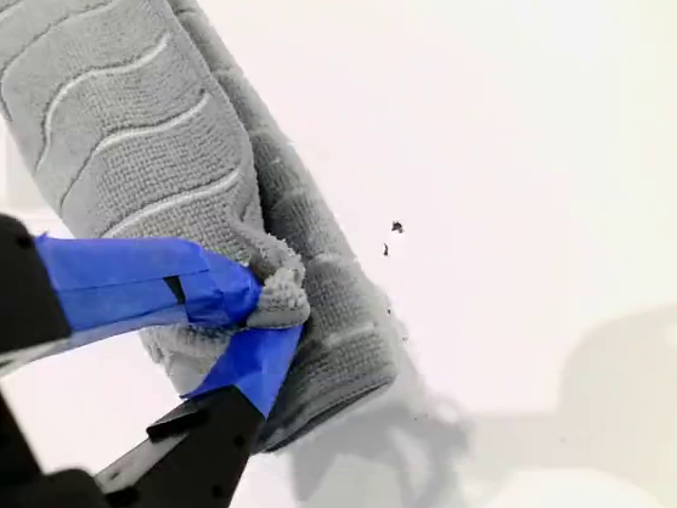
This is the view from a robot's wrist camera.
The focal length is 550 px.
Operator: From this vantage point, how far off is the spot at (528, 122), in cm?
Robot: 17.3
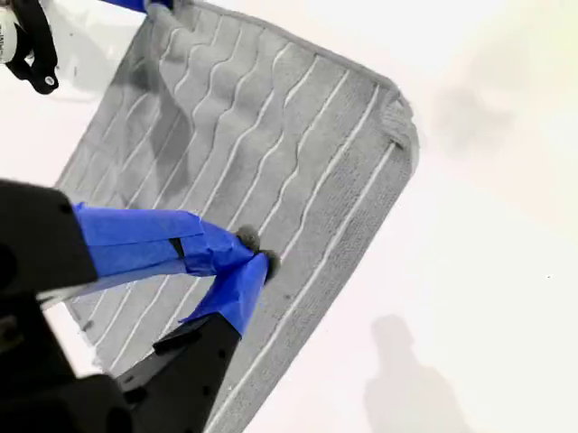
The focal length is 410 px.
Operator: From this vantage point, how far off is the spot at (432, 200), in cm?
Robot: 22.5
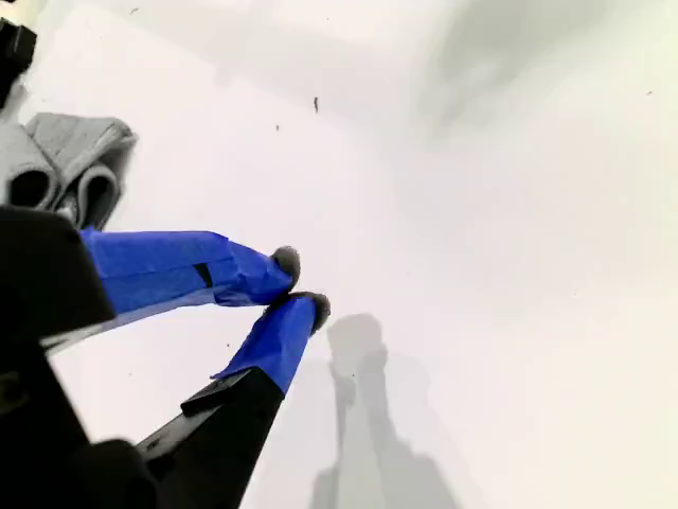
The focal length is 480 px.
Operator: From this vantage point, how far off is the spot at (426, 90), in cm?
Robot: 18.4
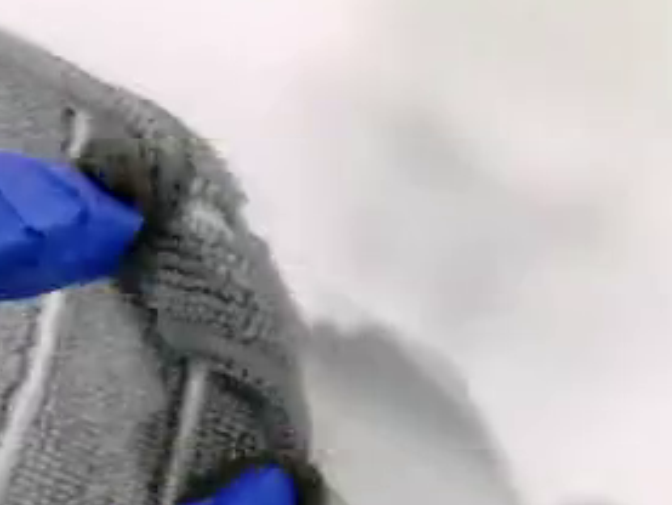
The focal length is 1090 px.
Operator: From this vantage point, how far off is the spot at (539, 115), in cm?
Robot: 13.2
